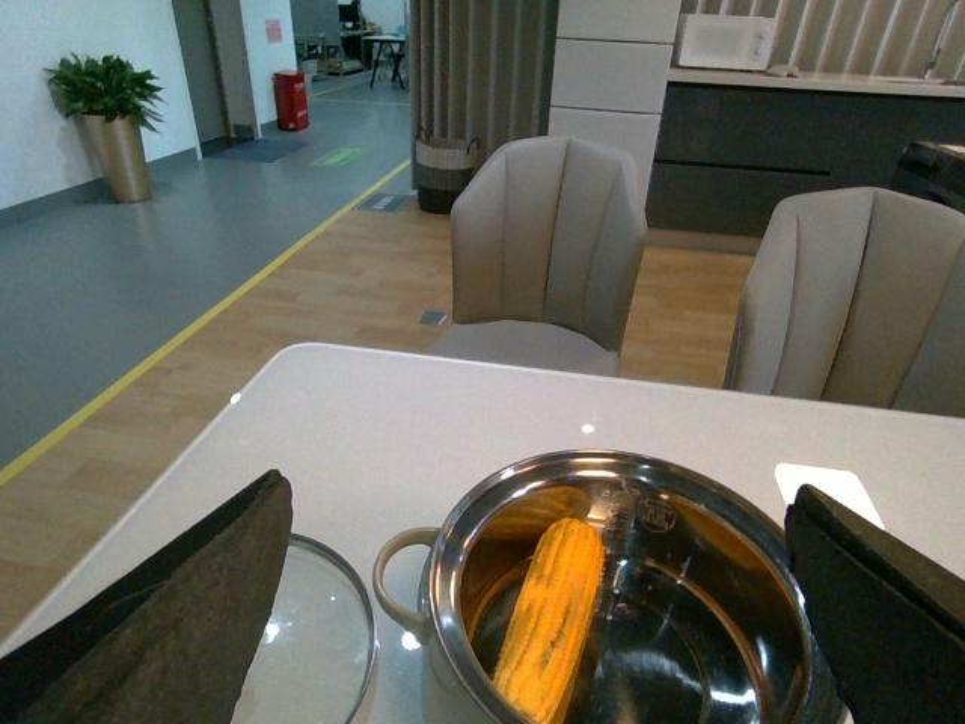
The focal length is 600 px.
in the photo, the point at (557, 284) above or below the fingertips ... Above.
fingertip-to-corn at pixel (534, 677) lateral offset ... Right by 2.1 centimetres.
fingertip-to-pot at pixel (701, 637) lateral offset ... Right by 14.7 centimetres.
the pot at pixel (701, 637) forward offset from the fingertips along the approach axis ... 19.4 centimetres.
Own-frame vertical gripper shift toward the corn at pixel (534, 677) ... Down.
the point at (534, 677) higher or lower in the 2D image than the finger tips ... Lower.
